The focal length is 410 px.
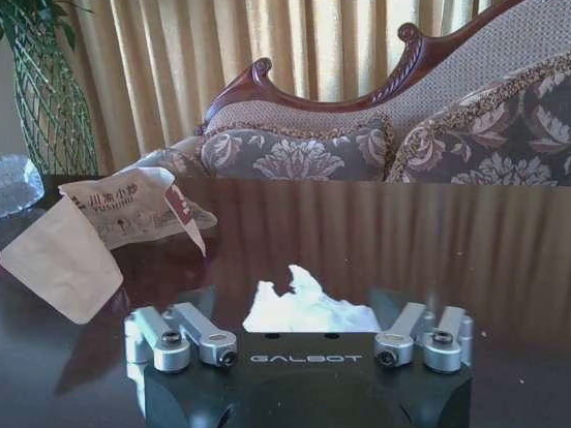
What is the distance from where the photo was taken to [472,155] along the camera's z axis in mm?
1219

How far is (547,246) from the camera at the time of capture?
29.2 centimetres

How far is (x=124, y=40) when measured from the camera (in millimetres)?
2306

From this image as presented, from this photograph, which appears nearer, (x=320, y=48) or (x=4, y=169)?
(x=4, y=169)

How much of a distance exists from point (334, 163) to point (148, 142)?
1.565 meters

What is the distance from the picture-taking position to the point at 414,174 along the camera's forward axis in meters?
1.286

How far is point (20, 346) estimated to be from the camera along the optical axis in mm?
242

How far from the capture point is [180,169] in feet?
4.760

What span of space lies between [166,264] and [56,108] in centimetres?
184.2

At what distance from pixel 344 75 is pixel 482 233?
1885 millimetres

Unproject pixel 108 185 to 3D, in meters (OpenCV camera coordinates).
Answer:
(-0.143, -0.023, 0.320)

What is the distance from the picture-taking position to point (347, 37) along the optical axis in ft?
6.502

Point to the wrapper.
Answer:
(101, 227)

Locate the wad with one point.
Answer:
(309,309)

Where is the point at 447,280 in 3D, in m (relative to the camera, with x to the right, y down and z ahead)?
(0.104, 0.043, 0.265)

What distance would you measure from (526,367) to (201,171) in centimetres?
138.5

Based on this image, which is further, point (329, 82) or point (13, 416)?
point (329, 82)

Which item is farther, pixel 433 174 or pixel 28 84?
pixel 28 84

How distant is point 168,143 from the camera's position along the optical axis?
2.478m
